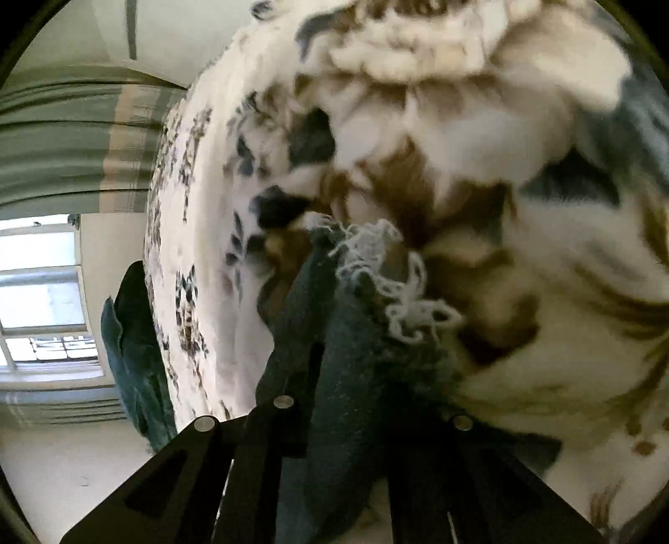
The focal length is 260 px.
### I wonder if the dark green cloth at (x=134, y=355) is further away from the camera than pixel (x=119, y=223).
No

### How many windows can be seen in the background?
Just one

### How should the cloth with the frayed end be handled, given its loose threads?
Grip the solid part of the fabric rather than the loose threads, so they don't snag or unravel further.

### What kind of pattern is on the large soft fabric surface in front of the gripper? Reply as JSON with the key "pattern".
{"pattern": "floral"}

